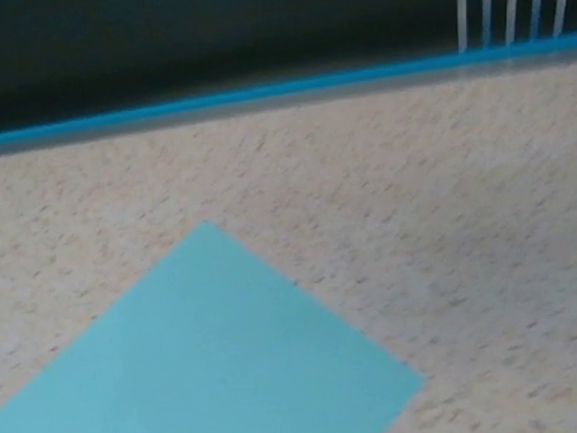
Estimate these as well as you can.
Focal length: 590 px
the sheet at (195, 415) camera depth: 12.9 in
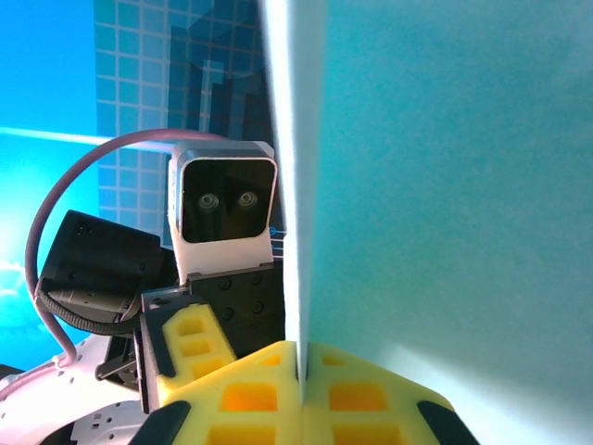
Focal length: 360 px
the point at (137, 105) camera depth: 23.0 in
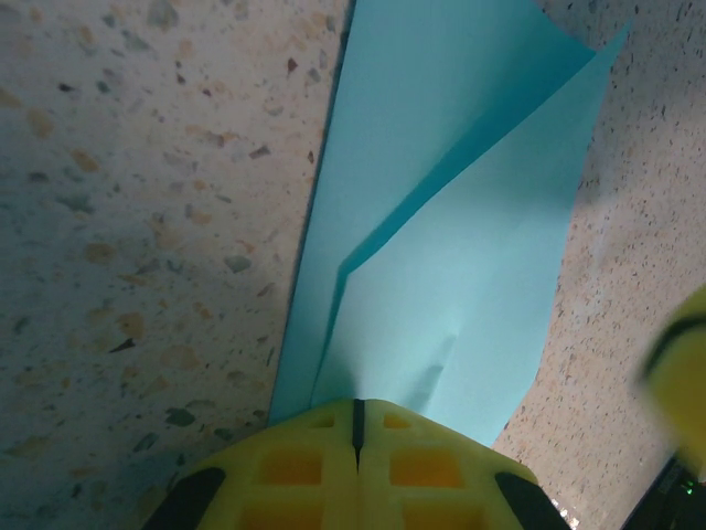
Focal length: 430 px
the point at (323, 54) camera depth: 2.7 in
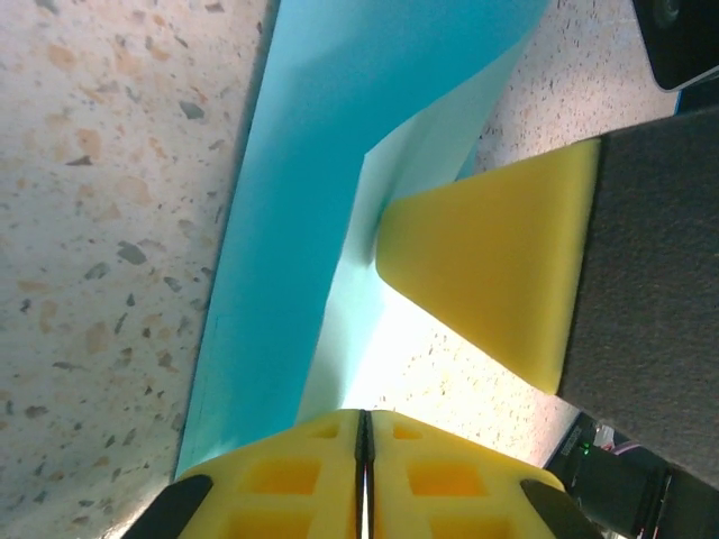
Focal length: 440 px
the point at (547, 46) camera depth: 7.1 in
